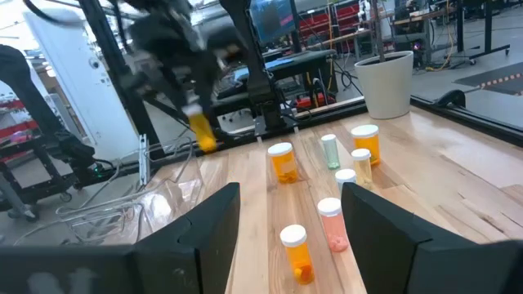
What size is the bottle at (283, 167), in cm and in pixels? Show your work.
Physical size ≈ 8.8 cm
Edge pixels: (278, 142), (287, 182)
Size in the image = √((287 − 278)² + (182 − 142)²) = 41 px
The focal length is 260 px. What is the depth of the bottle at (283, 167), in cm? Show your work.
Depth = focal length × physical size ÷ size in the image = 260 × 8.8 ÷ 41 = 55.8 cm
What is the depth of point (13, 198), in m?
2.781
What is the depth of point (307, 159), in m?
0.661
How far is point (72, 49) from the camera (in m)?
3.556
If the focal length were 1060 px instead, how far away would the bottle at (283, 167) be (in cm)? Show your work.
Depth = focal length × physical size ÷ size in the image = 1060 × 8.8 ÷ 41 = 227.5 cm
